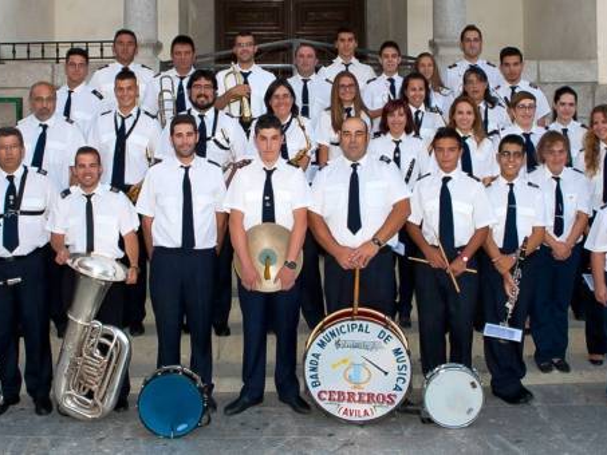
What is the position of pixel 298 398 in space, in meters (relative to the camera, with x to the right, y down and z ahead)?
(-0.04, 1.17, 6.37)

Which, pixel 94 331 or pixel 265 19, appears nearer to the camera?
pixel 94 331

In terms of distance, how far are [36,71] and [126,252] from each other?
4382mm

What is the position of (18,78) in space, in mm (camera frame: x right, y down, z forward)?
(-3067, -1606, 9915)

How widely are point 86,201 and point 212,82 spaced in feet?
5.50

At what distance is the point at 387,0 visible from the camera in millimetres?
13552

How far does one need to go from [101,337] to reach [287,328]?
1.24 m

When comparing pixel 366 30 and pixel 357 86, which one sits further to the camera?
pixel 366 30

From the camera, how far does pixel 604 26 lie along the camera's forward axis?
33.8ft

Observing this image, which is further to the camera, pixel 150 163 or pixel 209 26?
pixel 209 26

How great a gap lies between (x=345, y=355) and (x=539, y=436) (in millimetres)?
1332

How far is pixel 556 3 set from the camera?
37.5 ft

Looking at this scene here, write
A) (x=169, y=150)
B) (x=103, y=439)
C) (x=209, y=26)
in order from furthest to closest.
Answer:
(x=209, y=26) > (x=169, y=150) > (x=103, y=439)

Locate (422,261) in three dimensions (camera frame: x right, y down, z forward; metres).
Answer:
(0.82, 0.24, 6.42)

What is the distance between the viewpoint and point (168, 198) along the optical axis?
20.1 ft

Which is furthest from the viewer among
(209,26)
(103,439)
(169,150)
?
(209,26)

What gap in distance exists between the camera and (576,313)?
8.29 metres

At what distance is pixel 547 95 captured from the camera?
10277 mm

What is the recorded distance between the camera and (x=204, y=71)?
7325 millimetres

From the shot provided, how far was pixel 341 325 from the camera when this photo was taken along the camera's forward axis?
5782mm

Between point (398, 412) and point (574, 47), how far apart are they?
627cm

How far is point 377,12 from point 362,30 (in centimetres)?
33

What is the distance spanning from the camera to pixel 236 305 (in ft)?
27.4
